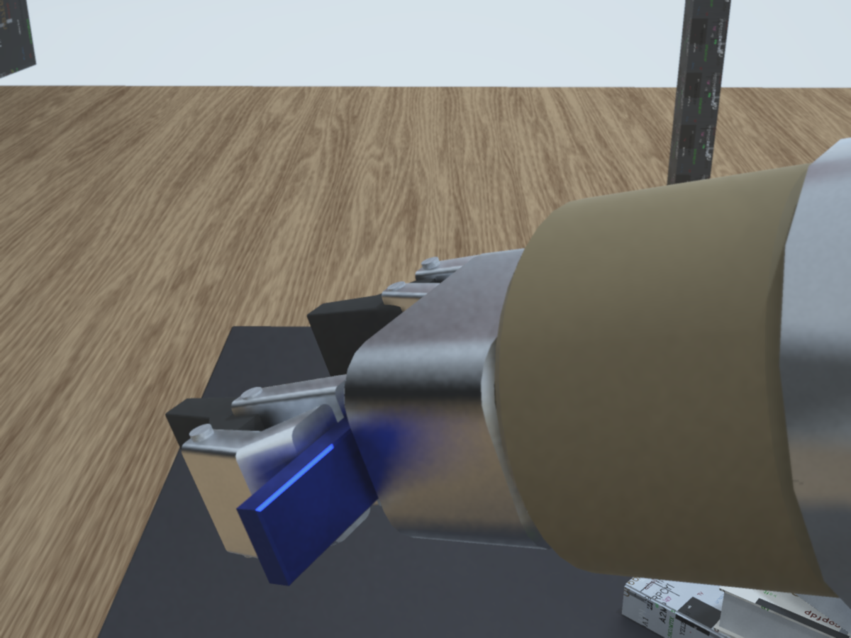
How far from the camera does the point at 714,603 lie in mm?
482

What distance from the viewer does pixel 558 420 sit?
16.2 centimetres

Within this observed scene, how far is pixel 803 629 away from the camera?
39.9 cm

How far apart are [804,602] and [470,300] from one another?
0.28 meters

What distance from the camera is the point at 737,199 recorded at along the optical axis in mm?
158

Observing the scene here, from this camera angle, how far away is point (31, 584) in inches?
59.90

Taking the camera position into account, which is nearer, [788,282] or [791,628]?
[788,282]

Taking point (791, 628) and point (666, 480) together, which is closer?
point (666, 480)

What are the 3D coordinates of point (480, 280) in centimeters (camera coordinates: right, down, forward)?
(1.1, -0.8, 21.0)

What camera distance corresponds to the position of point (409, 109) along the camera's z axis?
4.16 meters

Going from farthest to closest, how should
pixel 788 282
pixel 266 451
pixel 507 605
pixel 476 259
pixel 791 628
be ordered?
pixel 507 605 → pixel 791 628 → pixel 476 259 → pixel 266 451 → pixel 788 282

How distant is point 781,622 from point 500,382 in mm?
287

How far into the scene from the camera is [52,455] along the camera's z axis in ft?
6.03

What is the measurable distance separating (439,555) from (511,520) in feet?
1.22

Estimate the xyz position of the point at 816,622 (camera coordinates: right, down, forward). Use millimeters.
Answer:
(149, 115, 396)

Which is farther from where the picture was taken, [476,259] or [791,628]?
[791,628]

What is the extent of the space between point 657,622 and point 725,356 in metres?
0.37

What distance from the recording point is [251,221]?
295.5 centimetres

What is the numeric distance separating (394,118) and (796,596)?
12.251 feet

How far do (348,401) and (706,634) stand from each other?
335 millimetres

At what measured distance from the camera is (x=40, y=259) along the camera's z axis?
106.04 inches

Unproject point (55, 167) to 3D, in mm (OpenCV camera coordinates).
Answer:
(-1218, -499, 3437)

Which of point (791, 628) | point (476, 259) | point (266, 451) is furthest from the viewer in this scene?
point (791, 628)
